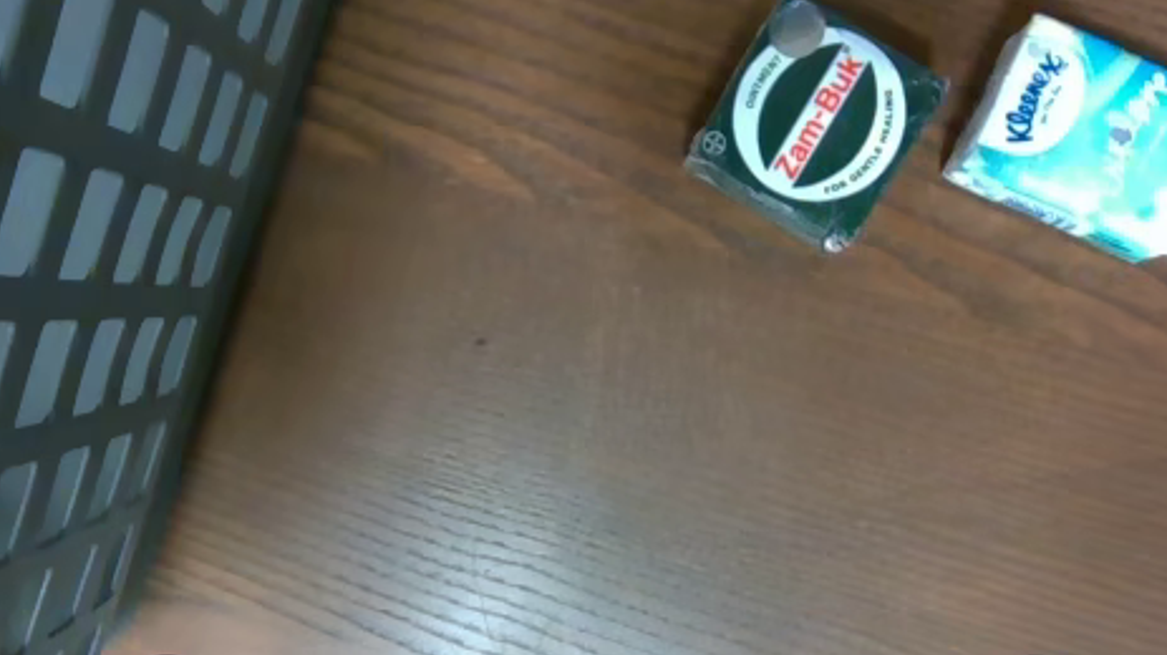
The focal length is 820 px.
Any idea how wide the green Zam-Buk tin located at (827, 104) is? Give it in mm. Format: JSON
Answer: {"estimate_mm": 60}
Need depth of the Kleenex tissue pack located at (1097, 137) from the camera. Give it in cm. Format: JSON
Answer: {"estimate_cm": 25.7}
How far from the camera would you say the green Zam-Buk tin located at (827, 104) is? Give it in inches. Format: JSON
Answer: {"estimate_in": 10.4}
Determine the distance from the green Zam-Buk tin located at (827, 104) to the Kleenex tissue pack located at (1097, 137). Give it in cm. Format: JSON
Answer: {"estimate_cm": 8.5}
